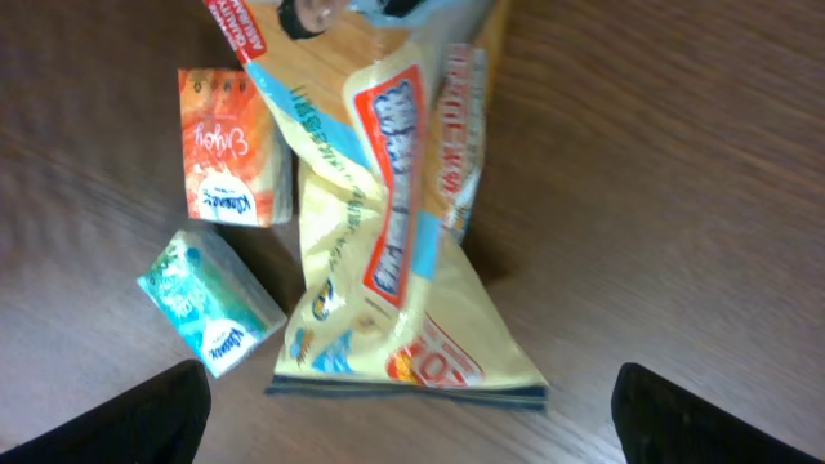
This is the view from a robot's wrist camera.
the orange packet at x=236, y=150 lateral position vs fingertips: 83 millimetres to the left
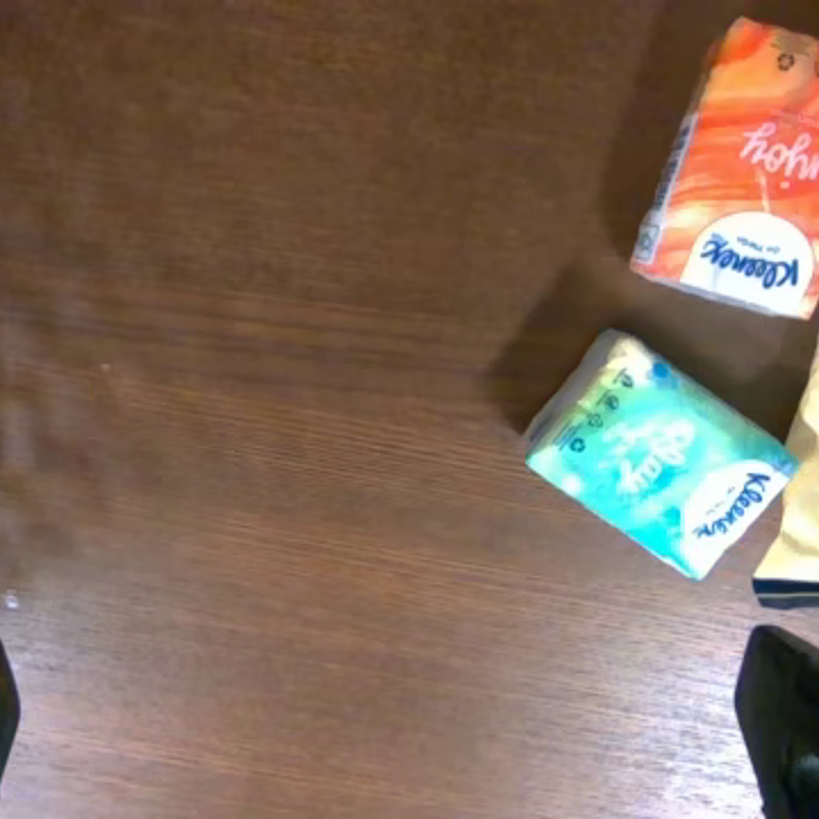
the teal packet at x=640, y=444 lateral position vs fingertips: 83 millimetres to the right
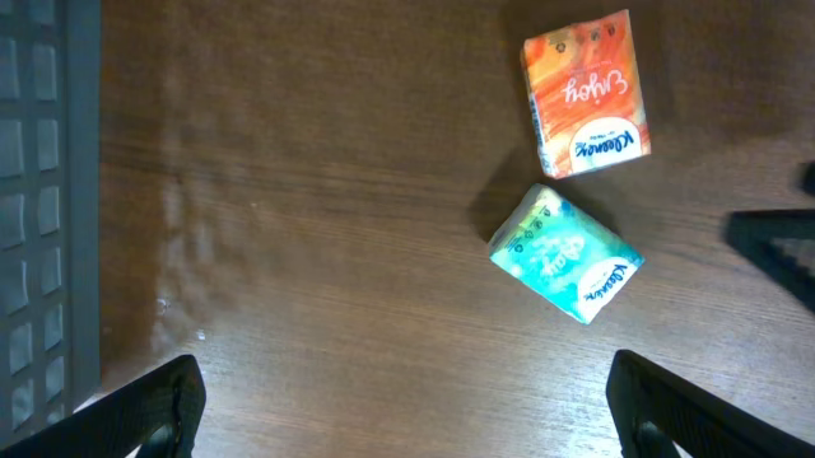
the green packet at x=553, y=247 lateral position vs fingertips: 82 millimetres to the right
